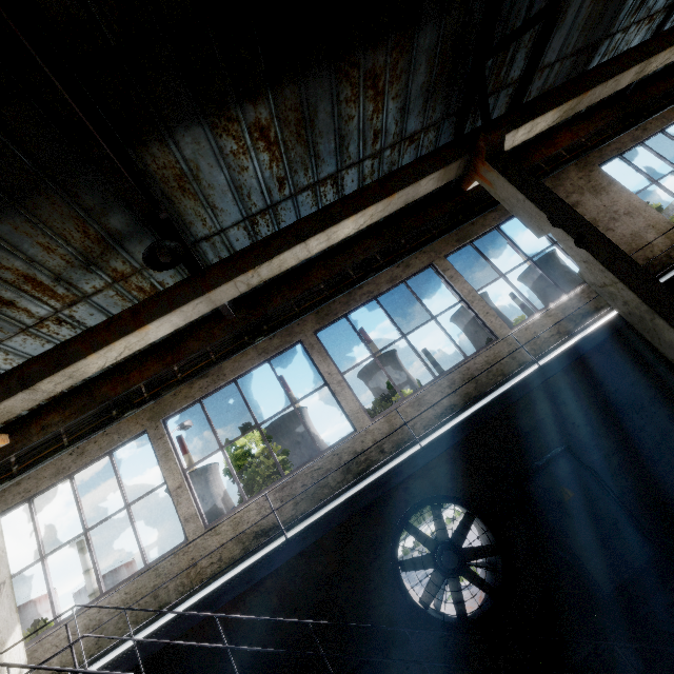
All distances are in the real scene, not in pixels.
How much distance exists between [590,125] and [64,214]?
46.3 feet

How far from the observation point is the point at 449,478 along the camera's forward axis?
704 centimetres

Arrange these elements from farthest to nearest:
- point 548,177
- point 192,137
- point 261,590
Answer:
1. point 548,177
2. point 261,590
3. point 192,137

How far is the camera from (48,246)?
17.5 ft

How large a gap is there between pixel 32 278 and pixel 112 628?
6.58 meters

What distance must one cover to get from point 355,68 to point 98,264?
5.62 meters

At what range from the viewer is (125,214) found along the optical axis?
18.3 feet

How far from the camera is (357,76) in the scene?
5832 mm

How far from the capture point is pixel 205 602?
4465 millimetres

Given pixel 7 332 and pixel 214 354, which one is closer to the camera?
pixel 7 332

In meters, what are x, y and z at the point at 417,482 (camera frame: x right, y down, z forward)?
(1.68, 3.05, 7.05)

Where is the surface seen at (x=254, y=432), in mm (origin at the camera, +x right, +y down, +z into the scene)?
(-5822, 6712, 23734)

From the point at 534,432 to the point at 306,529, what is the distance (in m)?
5.43

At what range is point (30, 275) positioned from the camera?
5512 mm

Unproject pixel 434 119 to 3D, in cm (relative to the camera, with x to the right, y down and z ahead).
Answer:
(220, -492, 762)

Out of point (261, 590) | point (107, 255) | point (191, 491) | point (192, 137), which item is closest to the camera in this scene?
point (192, 137)

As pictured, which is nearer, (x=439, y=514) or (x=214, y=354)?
(x=439, y=514)

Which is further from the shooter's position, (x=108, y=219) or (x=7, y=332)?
(x=7, y=332)

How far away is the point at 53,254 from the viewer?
5.45 m

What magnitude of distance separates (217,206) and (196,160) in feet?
3.23

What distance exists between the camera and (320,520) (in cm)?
466

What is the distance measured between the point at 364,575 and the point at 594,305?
8.12m

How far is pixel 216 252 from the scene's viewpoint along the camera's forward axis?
286 inches
